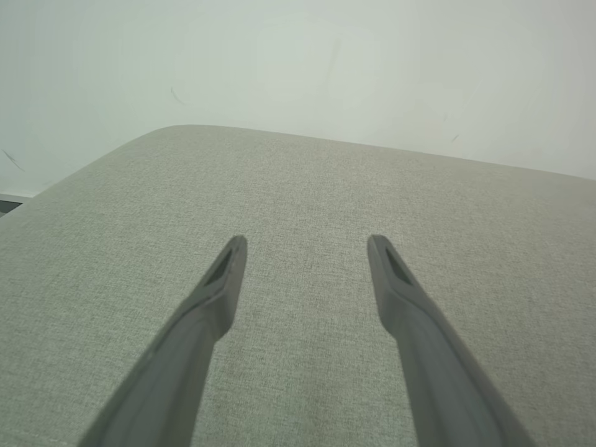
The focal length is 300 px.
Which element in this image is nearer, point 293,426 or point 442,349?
point 442,349

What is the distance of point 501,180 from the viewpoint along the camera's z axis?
39.8 centimetres

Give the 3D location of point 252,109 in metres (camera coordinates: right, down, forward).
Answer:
(-0.093, -0.236, 0.632)

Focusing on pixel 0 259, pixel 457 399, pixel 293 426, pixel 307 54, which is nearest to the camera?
pixel 457 399

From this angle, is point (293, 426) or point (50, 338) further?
point (50, 338)

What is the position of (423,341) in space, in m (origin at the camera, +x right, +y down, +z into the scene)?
(0.029, 0.028, 0.068)

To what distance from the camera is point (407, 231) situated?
0.928 ft

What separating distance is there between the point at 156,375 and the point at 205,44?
0.657m

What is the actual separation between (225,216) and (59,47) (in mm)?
632

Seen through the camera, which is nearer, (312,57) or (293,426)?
(293,426)

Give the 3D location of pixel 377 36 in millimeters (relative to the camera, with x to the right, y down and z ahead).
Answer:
(142, -335, 542)

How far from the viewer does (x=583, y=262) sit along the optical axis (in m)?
0.263

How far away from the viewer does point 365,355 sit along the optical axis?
0.195 meters

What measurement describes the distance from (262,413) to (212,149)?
1.142 feet

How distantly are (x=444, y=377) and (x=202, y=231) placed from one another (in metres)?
0.245

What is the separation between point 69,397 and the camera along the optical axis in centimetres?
17.3

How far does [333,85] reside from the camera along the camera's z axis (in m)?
0.591

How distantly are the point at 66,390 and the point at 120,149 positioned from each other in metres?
0.369

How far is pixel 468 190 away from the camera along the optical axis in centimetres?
35.7

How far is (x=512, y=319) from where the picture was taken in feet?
0.708

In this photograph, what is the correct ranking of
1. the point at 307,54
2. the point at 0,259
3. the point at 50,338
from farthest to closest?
the point at 307,54 > the point at 0,259 > the point at 50,338

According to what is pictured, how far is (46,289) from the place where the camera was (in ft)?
0.731
